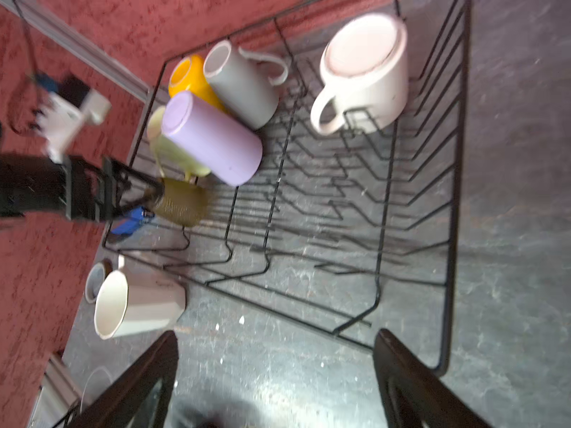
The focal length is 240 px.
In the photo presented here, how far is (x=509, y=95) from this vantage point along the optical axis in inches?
10.41

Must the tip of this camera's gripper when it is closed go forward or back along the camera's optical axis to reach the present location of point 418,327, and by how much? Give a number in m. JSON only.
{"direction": "forward", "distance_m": 0.158}

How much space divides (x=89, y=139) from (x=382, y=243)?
76.7 cm

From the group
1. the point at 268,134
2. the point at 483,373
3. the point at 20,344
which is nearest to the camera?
the point at 483,373

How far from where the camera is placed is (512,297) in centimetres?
22.8

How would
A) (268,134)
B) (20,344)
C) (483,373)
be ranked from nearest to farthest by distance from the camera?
(483,373)
(268,134)
(20,344)

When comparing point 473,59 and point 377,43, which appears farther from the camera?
point 473,59

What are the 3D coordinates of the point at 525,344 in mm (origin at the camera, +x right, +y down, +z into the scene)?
(201, 103, 217)

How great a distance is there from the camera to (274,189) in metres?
0.378

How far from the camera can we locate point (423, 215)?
275 millimetres

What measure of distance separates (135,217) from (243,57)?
1.270 feet

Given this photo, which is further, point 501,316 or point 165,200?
point 165,200

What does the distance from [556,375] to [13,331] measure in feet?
3.019

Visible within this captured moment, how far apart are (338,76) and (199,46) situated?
45.3cm

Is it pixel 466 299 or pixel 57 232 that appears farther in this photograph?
pixel 57 232

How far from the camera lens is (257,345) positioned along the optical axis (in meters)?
0.330

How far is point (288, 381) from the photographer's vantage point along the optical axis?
30.0cm

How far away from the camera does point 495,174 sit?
0.834ft

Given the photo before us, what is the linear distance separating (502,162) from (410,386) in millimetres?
276

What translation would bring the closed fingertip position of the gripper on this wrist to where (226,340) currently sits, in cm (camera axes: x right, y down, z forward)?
(-8.2, 12.6, 26.0)

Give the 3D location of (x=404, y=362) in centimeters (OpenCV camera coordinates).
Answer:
(3.5, 4.1, 7.4)

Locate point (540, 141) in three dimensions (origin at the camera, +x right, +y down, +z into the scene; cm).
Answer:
(24.4, -6.6, 24.4)

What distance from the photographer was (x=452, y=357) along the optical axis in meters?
0.236

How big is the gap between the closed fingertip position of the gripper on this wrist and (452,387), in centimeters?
23.1

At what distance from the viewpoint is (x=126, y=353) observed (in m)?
0.452

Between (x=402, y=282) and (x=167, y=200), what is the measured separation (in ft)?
1.073

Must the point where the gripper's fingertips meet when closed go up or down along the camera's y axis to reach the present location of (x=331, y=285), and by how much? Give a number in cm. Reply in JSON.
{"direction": "down", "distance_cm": 3.5}
